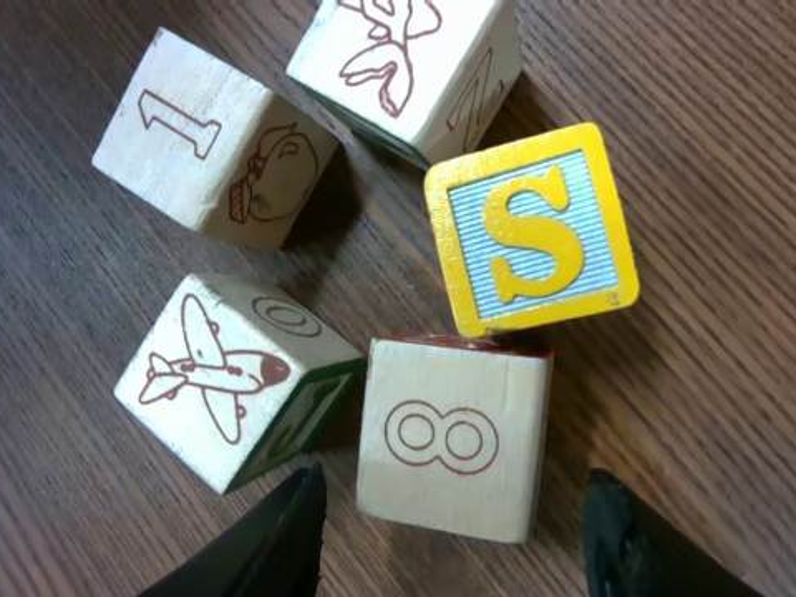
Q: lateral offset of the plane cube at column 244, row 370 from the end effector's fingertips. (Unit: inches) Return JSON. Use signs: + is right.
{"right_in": -1.5}
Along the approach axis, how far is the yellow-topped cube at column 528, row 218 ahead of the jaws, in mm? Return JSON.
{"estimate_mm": 12}
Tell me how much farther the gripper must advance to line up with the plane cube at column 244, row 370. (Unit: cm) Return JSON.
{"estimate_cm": 1.0}
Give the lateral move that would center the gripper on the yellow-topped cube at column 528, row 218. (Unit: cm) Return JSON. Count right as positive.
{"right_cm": 1.2}
